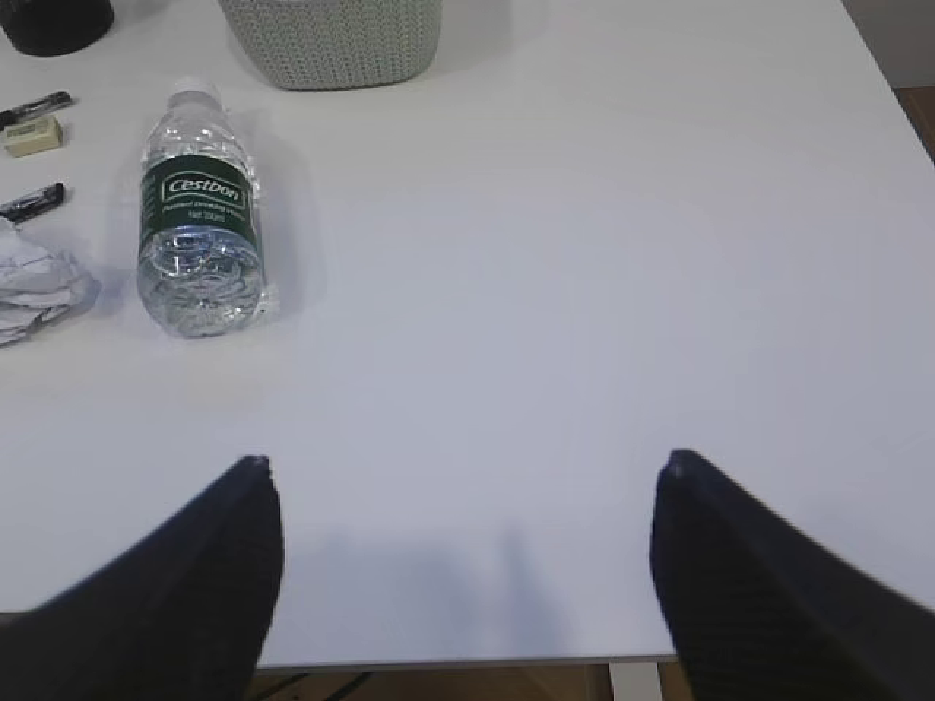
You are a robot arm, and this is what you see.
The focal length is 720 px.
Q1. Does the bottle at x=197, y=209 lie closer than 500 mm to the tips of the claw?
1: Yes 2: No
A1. 1

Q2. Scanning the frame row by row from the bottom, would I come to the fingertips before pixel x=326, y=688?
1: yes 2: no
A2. 2

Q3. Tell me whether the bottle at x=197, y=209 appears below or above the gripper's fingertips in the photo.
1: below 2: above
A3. 2

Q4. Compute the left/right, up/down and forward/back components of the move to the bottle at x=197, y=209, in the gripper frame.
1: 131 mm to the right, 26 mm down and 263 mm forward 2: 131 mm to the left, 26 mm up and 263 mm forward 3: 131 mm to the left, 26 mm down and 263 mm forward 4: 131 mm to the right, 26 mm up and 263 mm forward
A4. 3

